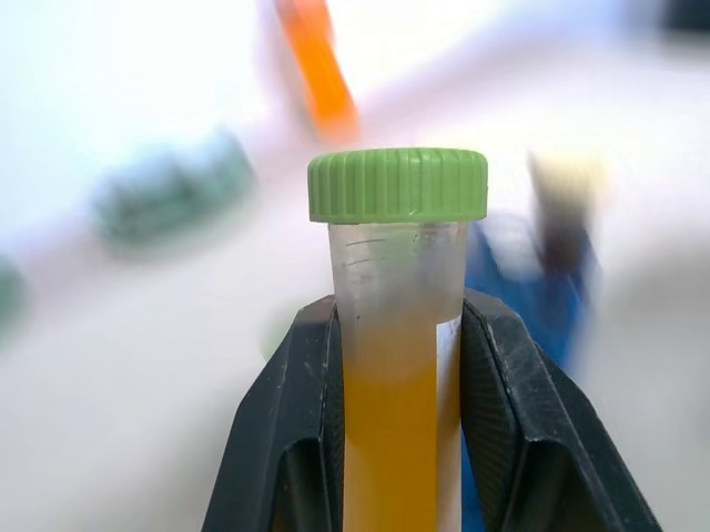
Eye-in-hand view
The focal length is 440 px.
Tell me how wide the green cap located at <388, 185> is.
Answer: 1.2 cm.
So how long's the green cap located at <388, 185>?
A: 0.7 cm B: 1.5 cm C: 6.7 cm D: 3.2 cm
Answer: D
Work out how far the green cap located at <388, 185> is from the camera's viewpoint.
A: 5.0 cm B: 3.6 cm C: 7.1 cm
Answer: C
